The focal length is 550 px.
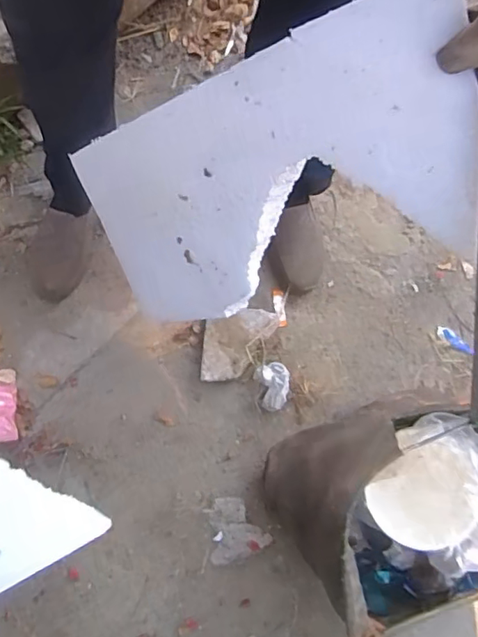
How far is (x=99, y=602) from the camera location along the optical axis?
2.648 feet

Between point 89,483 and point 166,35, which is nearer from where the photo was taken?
point 89,483

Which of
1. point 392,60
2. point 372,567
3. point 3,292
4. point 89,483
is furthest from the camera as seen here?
point 3,292

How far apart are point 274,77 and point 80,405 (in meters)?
0.610

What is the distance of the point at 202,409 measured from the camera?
906 mm

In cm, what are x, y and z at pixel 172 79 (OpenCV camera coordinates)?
(-13.6, -48.4, 109.5)

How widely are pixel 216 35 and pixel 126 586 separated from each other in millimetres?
1016

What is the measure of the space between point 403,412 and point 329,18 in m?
0.449

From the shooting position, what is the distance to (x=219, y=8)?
1098 mm

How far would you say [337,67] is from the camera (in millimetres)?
513

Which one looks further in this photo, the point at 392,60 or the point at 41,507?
the point at 41,507

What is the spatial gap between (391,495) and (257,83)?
1.522 feet

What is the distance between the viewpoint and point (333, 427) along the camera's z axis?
0.761 m

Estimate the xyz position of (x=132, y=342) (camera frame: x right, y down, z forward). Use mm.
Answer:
(-184, 40, 938)

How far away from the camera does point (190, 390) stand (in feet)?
2.999

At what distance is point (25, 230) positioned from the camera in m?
0.996

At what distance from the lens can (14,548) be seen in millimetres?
551

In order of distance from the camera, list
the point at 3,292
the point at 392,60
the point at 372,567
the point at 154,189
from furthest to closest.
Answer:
the point at 3,292 > the point at 154,189 > the point at 372,567 > the point at 392,60

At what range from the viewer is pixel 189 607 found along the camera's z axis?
810 mm

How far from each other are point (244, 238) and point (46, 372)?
46.5 cm

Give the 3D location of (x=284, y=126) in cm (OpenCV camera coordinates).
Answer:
(4.6, -19.7, 56.1)

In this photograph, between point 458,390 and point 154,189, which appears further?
point 458,390

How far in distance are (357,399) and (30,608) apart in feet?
1.944
